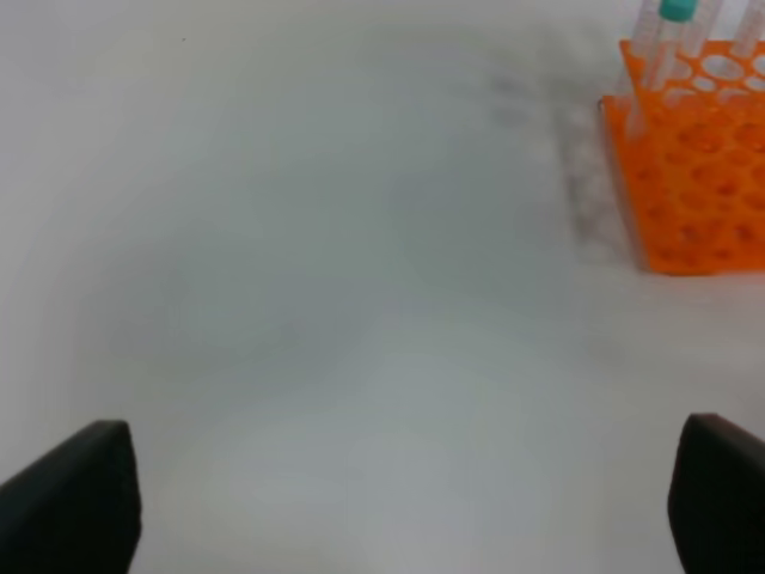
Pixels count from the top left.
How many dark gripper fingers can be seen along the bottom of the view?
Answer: There are two dark gripper fingers.
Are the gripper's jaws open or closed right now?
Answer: The gripper is open, with its two dark fingers far apart.
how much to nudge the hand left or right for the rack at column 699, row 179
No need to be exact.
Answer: right: 189 mm
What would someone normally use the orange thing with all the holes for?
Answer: It is normally used to hold test tubes upright.
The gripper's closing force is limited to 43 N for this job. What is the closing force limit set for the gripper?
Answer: 43 N
